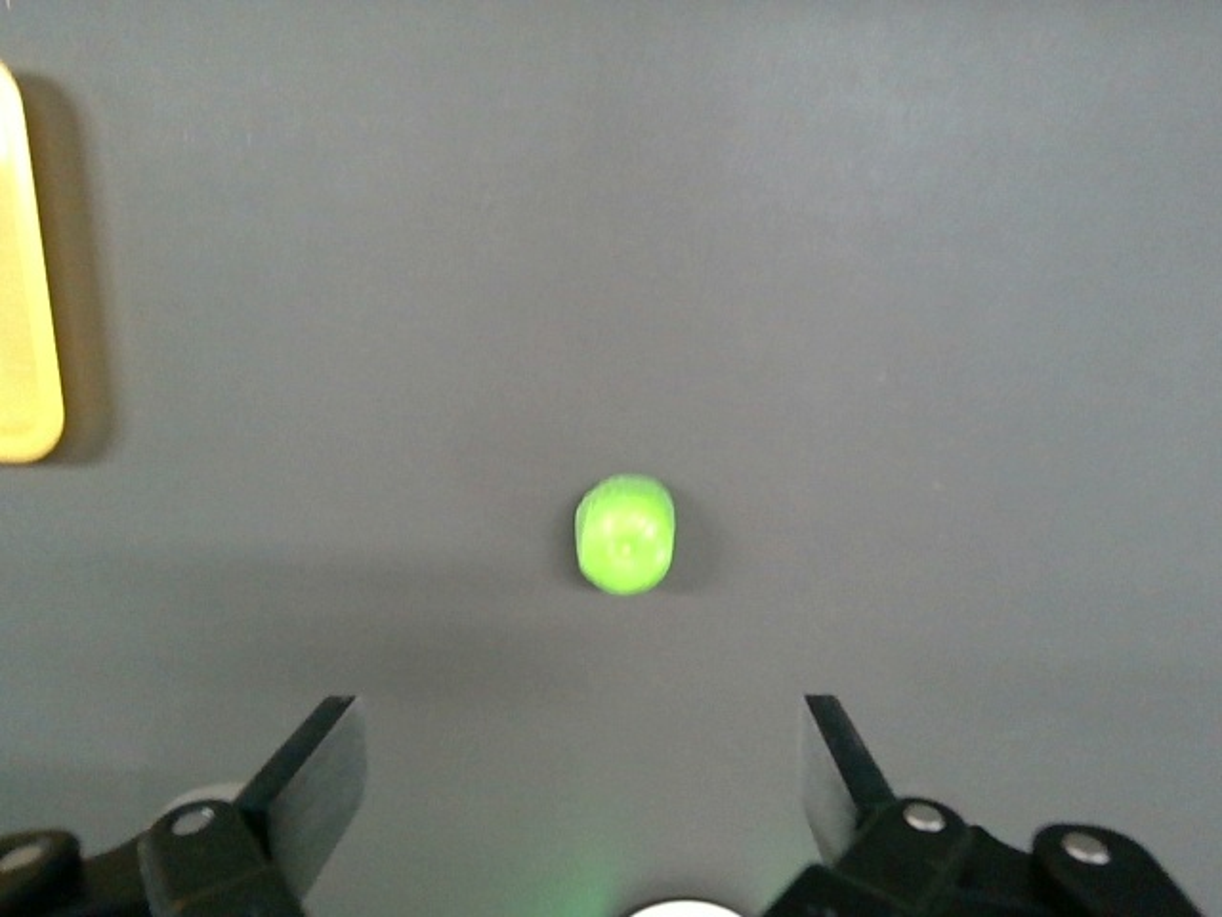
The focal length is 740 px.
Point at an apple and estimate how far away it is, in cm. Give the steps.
Position in the image: (625, 533)
Opposite edges: (625, 474), (625, 595)
Apparent span = 595 - 474 = 121 px
Actual span ≈ 8.3 cm
Distance from the camera = focal length * actual span / apparent span = 740 * 8.3 / 121 = 50.8 cm
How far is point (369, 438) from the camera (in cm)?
52.6
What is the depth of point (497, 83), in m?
0.479
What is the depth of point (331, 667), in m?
0.560
